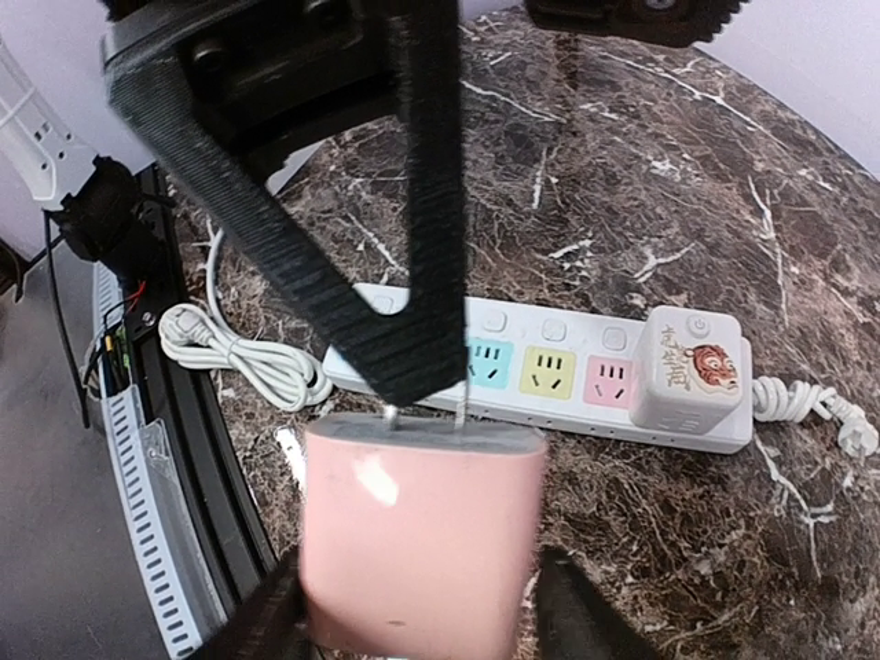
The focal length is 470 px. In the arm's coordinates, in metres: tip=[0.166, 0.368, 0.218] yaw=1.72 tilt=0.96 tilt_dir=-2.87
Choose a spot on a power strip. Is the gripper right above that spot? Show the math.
Power strip: at (547, 367)
Where the gripper would land: (428, 569)
Gap right in the picture ≈ 0.048 m
Gap up in the picture ≈ 0.125 m
Picture right, in the arm's axes = (cos(yaw), sin(yaw)) = (cos(1.72), sin(1.72)) = (-0.149, 0.989)
Picture up, in the arm's axes = (-sin(yaw), cos(yaw)) = (-0.989, -0.149)
Move = gap right * picture right + gap up * picture up = 0.048 * (-0.149, 0.989) + 0.125 * (-0.989, -0.149) = (-0.131, 0.029) m
Goal = tip + move = (0.166, 0.368) + (-0.131, 0.029) = (0.035, 0.397) m
Distance to move = sqrt((-0.131)^2 + 0.029^2) = 0.134 m
Lined up (within 0.02 m)? 0.134 >= 0.02, so no
